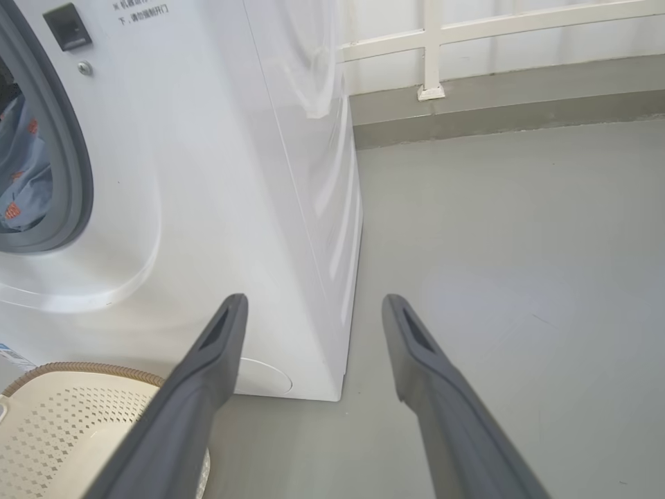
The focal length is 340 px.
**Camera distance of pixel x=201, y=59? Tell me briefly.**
Close to 6.2 inches.

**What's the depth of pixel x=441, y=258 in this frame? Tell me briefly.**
Around 22.4 inches.

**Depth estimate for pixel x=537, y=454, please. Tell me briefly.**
Its depth is about 13.8 inches.

